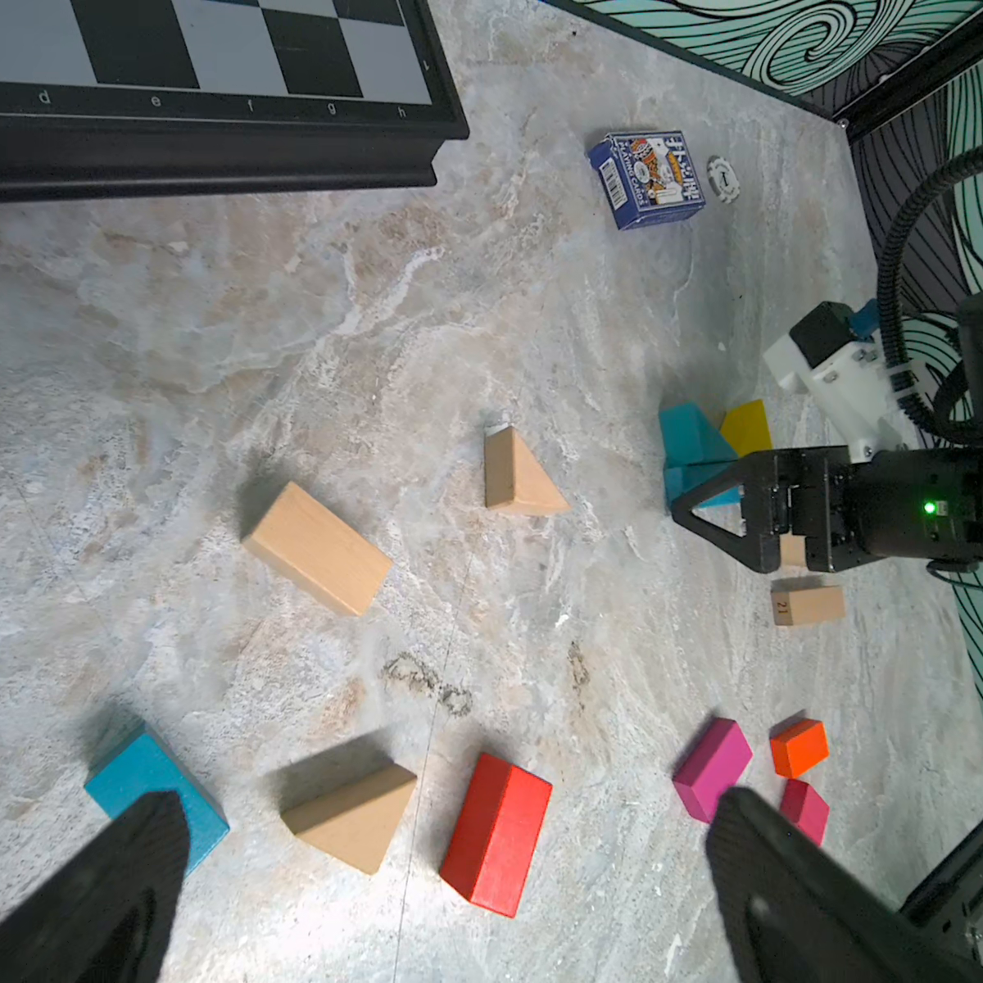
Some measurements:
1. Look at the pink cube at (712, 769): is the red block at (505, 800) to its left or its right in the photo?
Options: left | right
left
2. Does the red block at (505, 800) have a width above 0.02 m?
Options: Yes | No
Yes
